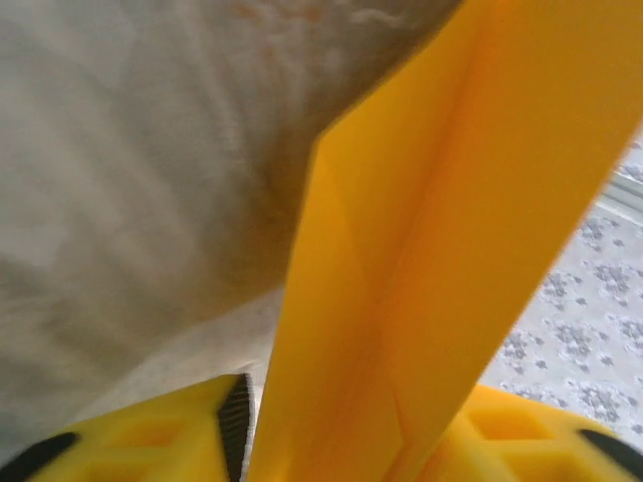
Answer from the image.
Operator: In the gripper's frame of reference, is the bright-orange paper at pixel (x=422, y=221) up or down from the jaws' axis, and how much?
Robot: 41 mm up.
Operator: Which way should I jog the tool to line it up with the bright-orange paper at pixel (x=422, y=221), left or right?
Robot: Right.
